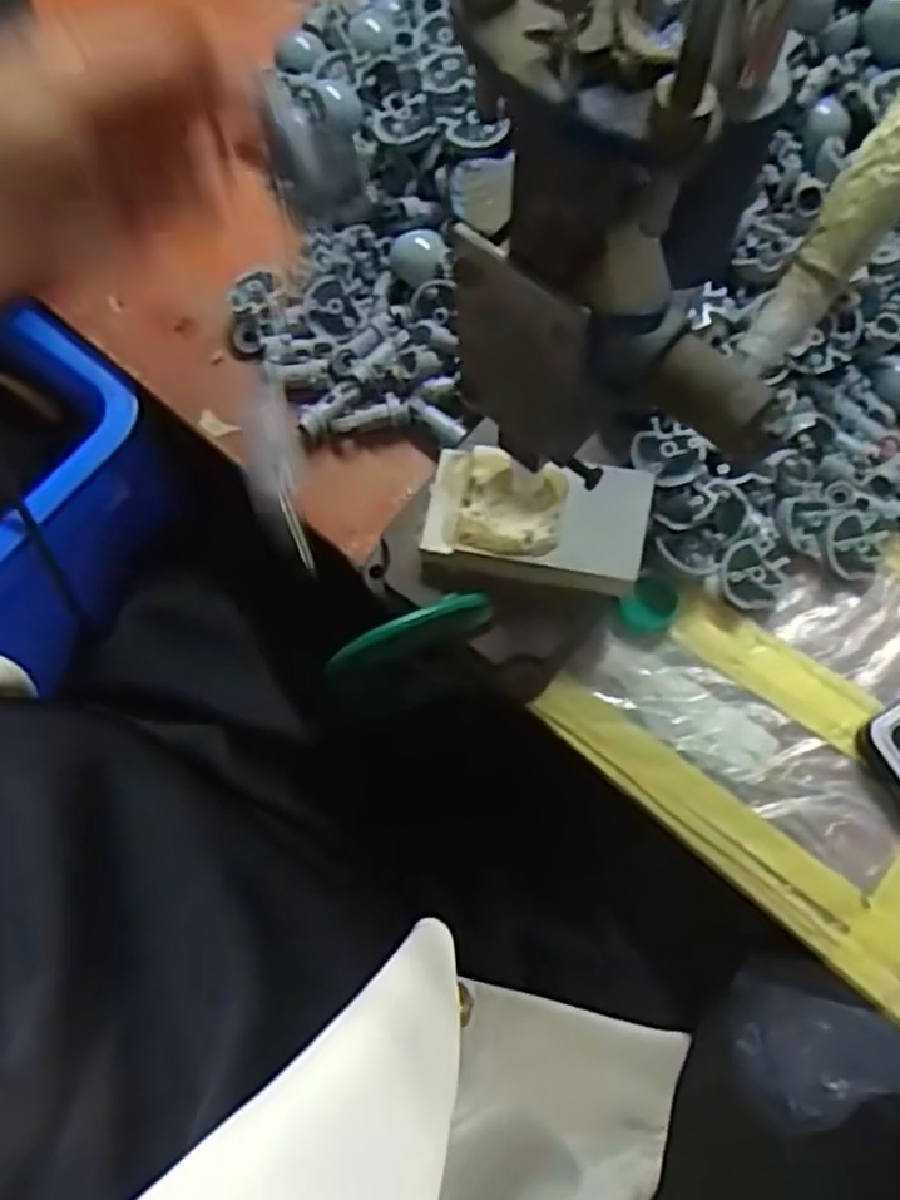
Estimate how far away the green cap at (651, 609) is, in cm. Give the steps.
Endpoints: (649, 574), (649, 637)
Real size ≈ 3.3 cm
Size in pixels = 637 - 574 = 63 px
Focal length ≈ 890 px
Depth = focal length * real size / size in pixels = 890 * 3.3 / 63 = 46.6 cm
